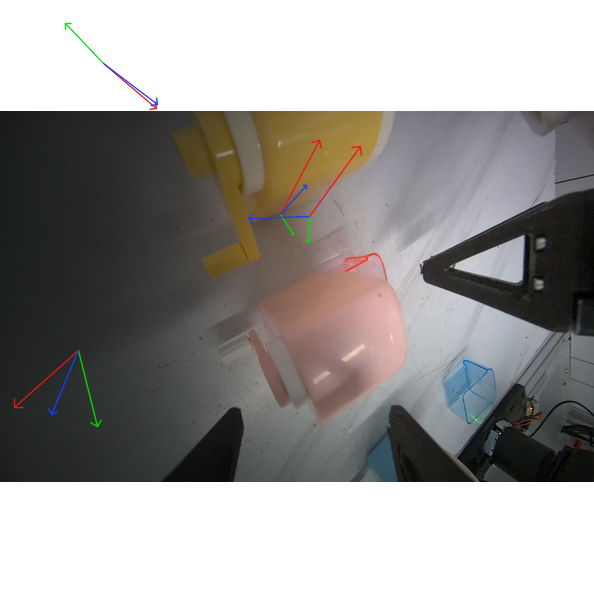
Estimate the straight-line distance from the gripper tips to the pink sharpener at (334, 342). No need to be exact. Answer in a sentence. That's about 4 centimeters.
